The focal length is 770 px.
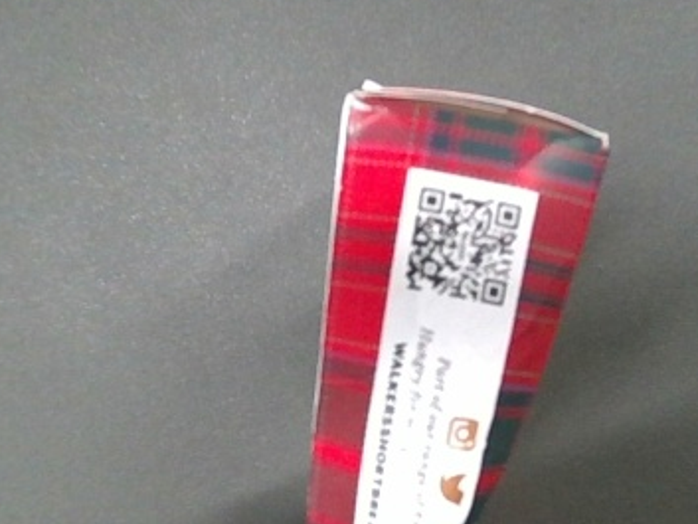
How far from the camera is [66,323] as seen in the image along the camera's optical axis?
22.2 cm

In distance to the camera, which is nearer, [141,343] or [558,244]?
[558,244]

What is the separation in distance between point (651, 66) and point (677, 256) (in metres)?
0.05

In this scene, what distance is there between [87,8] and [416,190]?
14.6cm

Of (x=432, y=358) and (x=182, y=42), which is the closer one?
(x=432, y=358)

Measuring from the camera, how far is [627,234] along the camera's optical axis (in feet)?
0.69

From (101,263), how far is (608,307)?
14.3 cm

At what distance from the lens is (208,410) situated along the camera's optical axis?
0.22 metres

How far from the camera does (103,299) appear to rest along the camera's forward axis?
0.22 meters

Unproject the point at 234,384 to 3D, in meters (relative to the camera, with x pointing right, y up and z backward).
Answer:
(-0.033, -0.035, -0.219)

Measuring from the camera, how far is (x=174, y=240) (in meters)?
0.22

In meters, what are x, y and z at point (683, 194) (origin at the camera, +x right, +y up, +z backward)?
(0.092, 0.018, -0.209)

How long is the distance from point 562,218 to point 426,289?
2.2 centimetres

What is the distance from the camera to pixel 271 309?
0.714 feet

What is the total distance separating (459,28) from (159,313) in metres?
0.11

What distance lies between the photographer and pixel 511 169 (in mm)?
110

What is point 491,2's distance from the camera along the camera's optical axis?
0.692ft

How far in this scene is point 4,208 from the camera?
0.727 feet

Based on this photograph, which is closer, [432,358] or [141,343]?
[432,358]

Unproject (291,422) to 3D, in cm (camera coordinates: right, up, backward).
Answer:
(-1.6, -4.6, -21.8)

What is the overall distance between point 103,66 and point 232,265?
0.07 metres
